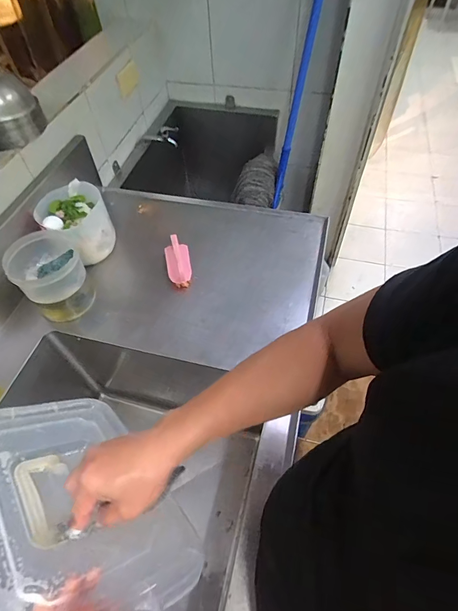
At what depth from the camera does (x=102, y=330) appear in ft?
2.543

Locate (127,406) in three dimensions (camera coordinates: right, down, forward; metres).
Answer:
(-0.300, 0.298, 1.047)

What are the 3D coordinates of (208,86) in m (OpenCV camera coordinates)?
(-0.071, -0.769, 1.246)

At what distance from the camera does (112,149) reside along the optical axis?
3.504ft

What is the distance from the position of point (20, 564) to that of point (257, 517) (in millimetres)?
337

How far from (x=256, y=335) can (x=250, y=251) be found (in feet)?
0.846

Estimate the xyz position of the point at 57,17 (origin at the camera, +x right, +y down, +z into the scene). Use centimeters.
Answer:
(-98.1, -164.7, 202.4)

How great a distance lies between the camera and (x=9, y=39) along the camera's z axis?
163.0 cm

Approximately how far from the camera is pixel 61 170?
941mm

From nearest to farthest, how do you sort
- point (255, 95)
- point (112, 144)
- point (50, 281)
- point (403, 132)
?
point (50, 281) → point (112, 144) → point (255, 95) → point (403, 132)

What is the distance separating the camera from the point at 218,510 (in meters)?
0.858

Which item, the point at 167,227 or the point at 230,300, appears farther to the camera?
the point at 167,227

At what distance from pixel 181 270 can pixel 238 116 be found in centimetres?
74.0

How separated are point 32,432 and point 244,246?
623 mm

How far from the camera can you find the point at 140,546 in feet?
1.267

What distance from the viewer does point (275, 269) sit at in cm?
86.8

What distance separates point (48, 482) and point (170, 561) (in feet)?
0.587

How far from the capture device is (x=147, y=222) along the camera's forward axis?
1043mm

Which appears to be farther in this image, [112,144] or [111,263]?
[112,144]

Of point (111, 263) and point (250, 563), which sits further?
point (111, 263)

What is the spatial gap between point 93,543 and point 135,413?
26.90 inches

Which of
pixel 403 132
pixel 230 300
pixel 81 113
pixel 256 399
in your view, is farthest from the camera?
pixel 403 132

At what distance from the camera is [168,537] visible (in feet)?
1.322
